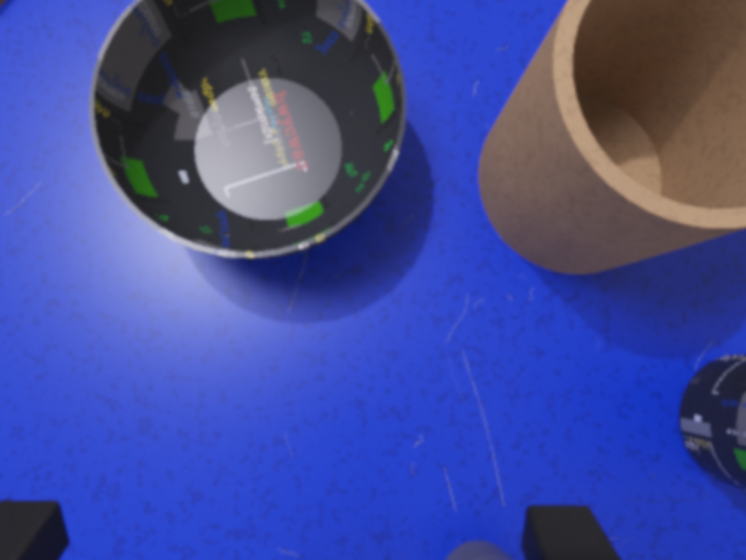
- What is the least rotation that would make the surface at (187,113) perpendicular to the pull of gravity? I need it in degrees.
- about 45°
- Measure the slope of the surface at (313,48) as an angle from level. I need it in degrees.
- about 54°
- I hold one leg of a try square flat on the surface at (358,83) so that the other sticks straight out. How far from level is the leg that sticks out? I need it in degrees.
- about 34°
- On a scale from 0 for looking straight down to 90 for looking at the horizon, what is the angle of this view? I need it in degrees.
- about 7°
